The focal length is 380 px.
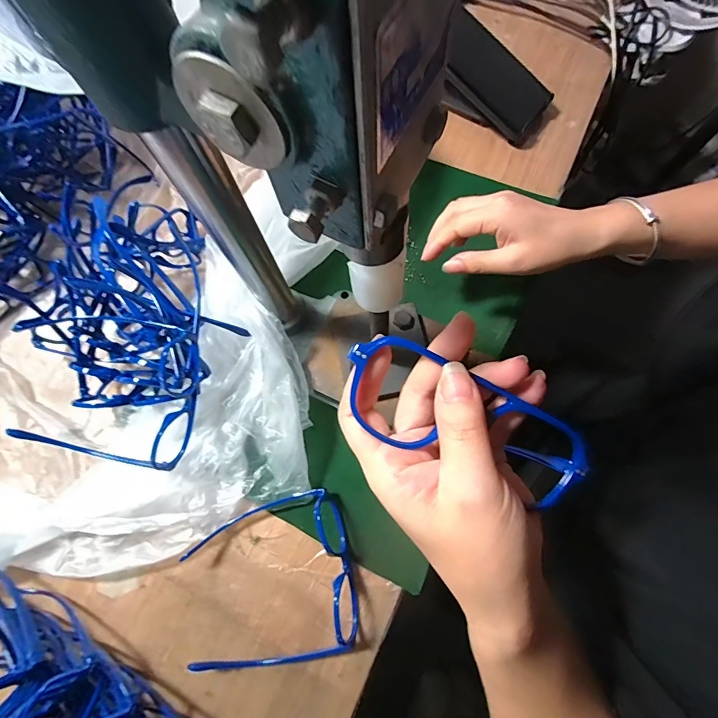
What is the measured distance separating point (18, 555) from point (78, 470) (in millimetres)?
78

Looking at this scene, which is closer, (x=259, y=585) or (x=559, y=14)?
(x=259, y=585)

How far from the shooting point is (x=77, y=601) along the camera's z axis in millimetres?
339

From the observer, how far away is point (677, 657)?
0.21m

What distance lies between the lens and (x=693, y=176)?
1.18 metres

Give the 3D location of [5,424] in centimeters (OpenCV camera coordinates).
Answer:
(-35.7, 6.6, 38.6)

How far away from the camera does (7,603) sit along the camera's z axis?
32.7 cm

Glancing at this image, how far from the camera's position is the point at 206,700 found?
1.023ft

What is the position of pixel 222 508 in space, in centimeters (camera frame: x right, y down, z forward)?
(-12.0, 13.1, 33.4)

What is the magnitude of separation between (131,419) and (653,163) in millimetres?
1560

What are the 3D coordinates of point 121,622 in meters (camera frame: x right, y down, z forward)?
(-0.207, 0.229, 0.332)

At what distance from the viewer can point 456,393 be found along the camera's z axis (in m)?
0.16

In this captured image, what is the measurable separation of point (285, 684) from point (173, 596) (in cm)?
12.1

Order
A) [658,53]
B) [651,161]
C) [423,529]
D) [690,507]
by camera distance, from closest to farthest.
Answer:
[423,529] → [690,507] → [658,53] → [651,161]

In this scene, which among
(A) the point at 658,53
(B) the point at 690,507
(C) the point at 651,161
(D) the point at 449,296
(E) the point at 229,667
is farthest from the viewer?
(C) the point at 651,161

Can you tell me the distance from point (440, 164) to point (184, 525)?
46.1 cm

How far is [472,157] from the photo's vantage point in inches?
17.49

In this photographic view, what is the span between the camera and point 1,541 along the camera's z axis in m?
0.32

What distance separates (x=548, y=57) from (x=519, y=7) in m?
0.09

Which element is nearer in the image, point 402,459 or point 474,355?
point 402,459

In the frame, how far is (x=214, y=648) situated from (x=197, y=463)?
0.506 feet

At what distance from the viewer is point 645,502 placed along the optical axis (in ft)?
0.84

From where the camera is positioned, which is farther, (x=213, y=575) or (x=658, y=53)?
(x=658, y=53)
